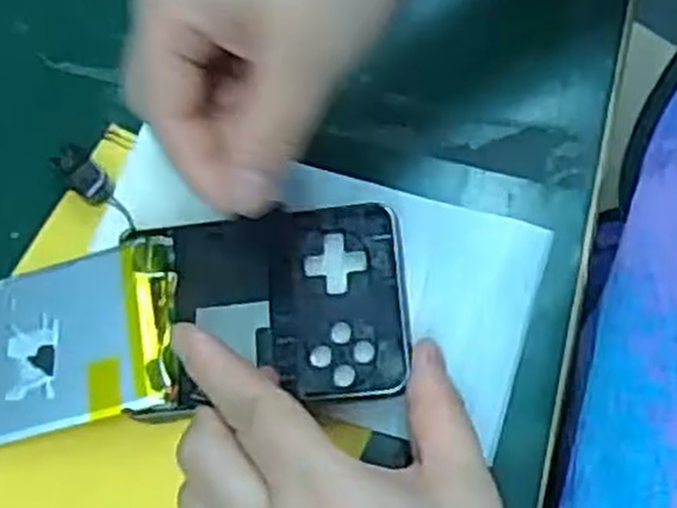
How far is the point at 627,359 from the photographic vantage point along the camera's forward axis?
0.809ft

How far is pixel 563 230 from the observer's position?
13.65 inches

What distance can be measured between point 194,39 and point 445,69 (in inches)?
5.49

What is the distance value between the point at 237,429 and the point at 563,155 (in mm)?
175

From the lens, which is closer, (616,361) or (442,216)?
(616,361)

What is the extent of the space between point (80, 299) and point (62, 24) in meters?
0.135

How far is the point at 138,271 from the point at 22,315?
49 mm

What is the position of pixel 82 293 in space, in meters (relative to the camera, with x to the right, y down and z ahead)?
(-0.094, 0.015, 0.327)

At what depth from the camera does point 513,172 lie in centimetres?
35.6

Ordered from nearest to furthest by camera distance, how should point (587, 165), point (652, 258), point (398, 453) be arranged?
1. point (652, 258)
2. point (398, 453)
3. point (587, 165)

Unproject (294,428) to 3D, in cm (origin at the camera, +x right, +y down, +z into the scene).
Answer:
(-1.3, 5.2, 26.6)

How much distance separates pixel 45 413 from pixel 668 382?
21.1 centimetres

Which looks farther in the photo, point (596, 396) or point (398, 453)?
point (398, 453)

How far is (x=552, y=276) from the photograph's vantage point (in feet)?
1.129

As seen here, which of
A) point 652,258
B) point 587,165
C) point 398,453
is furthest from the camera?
point 587,165

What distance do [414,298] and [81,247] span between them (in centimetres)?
13.2

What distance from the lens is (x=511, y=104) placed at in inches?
14.43

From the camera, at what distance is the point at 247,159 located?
0.911 ft

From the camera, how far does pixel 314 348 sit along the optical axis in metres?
0.327

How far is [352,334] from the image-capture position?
32.8 cm

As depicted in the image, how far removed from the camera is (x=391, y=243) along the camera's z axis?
13.13 inches

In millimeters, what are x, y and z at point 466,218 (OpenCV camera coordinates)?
(50, -14, 343)

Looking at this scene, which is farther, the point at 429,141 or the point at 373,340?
the point at 429,141
